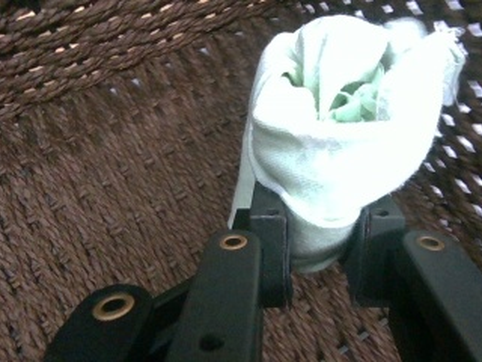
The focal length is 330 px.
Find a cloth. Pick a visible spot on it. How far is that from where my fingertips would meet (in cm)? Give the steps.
Where the fingertips would meet: at (309, 203), depth ~ 11.4 cm
Cloth: at (329, 162), depth ~ 7.7 cm
Ahead = object depth - fingertip depth = 7.7 - 11.4 = -3.7 cm
Right of the fingertips ~ 0.2 cm
Down from the fingertips ~ -1.2 cm
Straight-line distance = sqrt(ahead**2 + right**2 + down**2) = sqrt((-3.7)**2 + 0.2**2 + (-1.2)**2) = 3.9 cm
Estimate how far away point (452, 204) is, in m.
0.162
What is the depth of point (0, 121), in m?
0.174
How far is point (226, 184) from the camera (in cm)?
17.3
